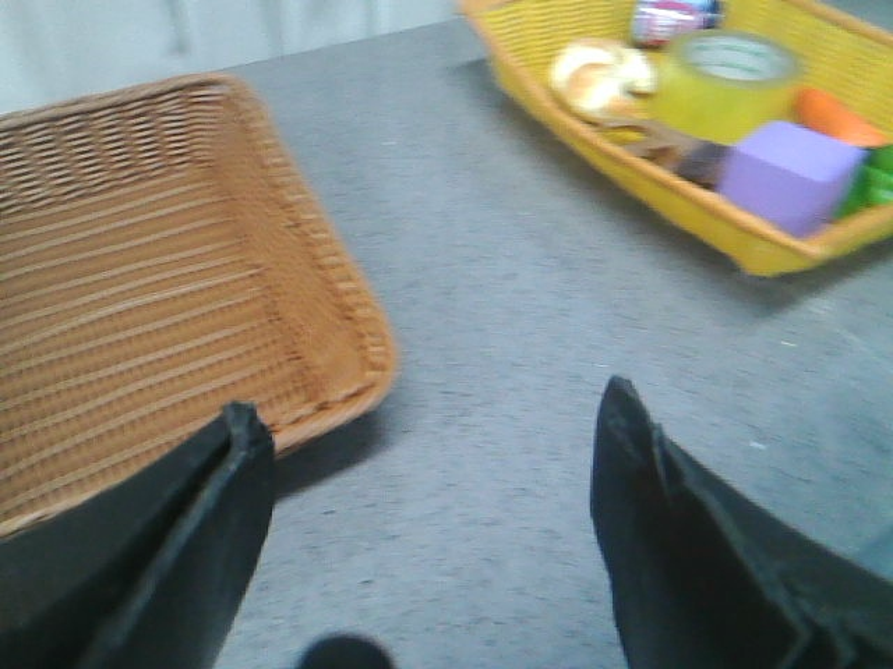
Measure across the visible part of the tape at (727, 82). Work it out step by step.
True size: about 10.5 cm
Edge pixels: (659, 69), (792, 102)
Apparent size = sqrt((792 - 659)^2 + (102 - 69)^2) = 137 px
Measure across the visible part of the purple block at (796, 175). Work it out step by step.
True size: about 7.3 cm
Edge pixels: (736, 145), (840, 198)
Apparent size = sqrt((840 - 736)^2 + (198 - 145)^2) = 117 px
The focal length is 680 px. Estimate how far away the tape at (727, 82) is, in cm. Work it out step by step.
Distance = focal length * true size / apparent size = 680 * 10.5 / 137 = 52.1 cm
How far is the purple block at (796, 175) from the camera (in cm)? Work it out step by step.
Distance = focal length * true size / apparent size = 680 * 7.3 / 117 = 42.4 cm
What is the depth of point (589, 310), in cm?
43.7
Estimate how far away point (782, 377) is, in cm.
39.8
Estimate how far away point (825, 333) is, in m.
0.42
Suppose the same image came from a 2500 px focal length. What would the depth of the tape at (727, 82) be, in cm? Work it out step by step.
Distance = focal length * true size / apparent size = 2500 * 10.5 / 137 = 191.6 cm
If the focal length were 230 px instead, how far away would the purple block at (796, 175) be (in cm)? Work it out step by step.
Distance = focal length * true size / apparent size = 230 * 7.3 / 117 = 14.4 cm
